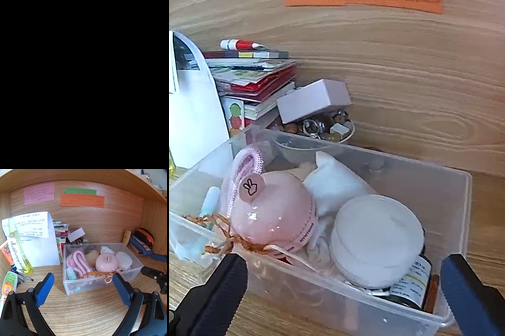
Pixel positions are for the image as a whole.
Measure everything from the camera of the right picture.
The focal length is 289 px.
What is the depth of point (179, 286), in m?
0.237
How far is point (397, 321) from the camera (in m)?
0.162
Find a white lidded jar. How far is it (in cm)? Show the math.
Pixel: (376, 235)
Endpoints: (336, 214), (410, 267)
Apparent size = √((410 − 336)² + (267 − 214)²) = 91 px
Real size ≈ 6.4 cm
Distance from the camera = focal length × real size ÷ apparent size = 289 × 6.4 ÷ 91 = 20.3 cm
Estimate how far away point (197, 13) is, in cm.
37.7
